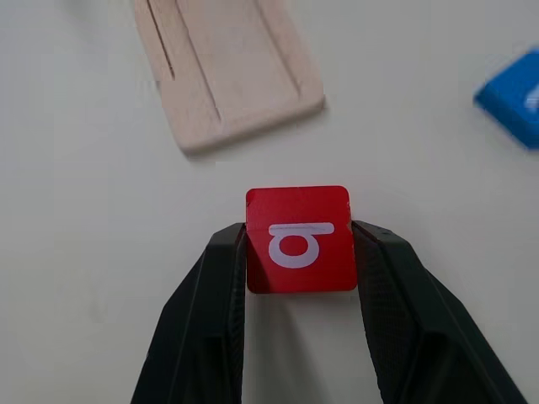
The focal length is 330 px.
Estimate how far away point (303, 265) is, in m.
0.093
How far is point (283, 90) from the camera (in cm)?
13.0
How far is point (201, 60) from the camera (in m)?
0.137
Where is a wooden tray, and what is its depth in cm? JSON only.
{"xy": [227, 68], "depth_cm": 13.6}
